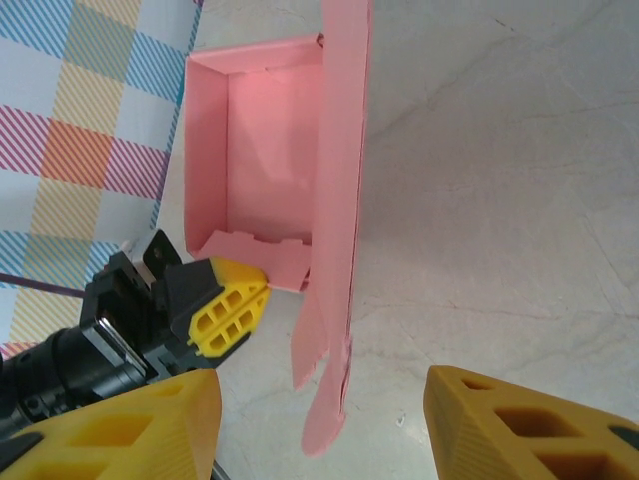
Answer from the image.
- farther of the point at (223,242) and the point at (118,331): point at (223,242)
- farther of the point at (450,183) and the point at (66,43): point at (66,43)
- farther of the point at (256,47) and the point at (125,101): point at (125,101)
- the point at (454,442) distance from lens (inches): 2.9
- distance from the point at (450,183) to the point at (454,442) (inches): 8.9
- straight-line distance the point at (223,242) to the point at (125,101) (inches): 18.4
